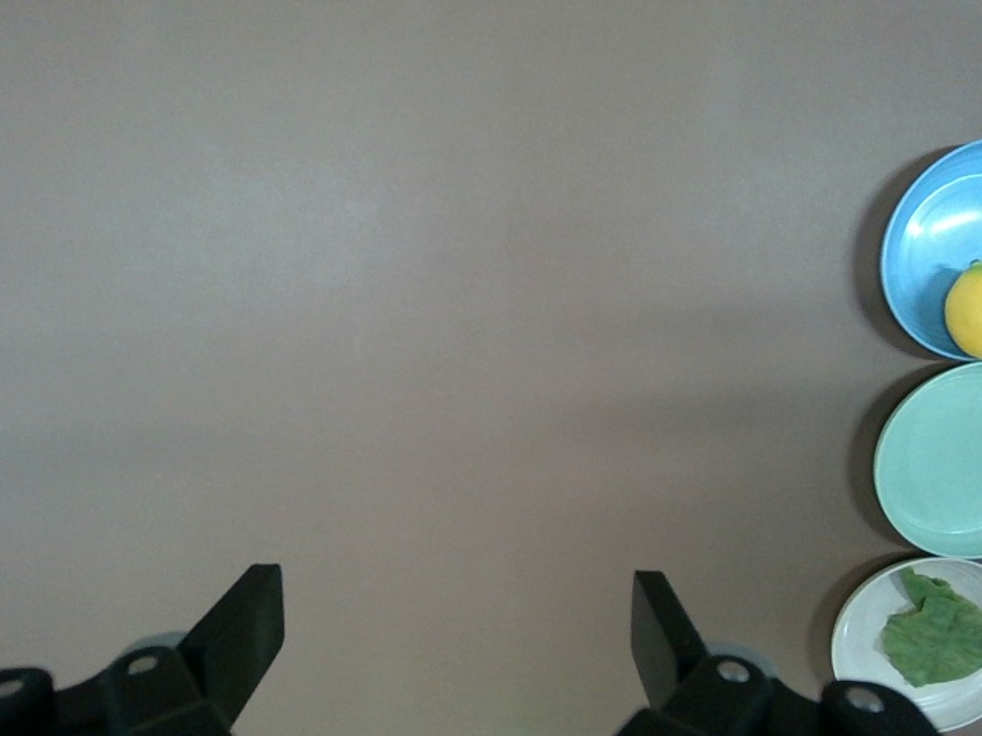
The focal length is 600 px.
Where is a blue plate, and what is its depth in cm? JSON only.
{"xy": [932, 241], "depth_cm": 54.1}
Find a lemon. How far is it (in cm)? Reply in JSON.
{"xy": [959, 313], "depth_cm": 51.6}
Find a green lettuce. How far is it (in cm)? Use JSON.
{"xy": [932, 643], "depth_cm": 59.6}
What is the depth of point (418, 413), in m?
0.58
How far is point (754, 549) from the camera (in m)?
0.60
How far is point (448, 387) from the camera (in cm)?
57.7
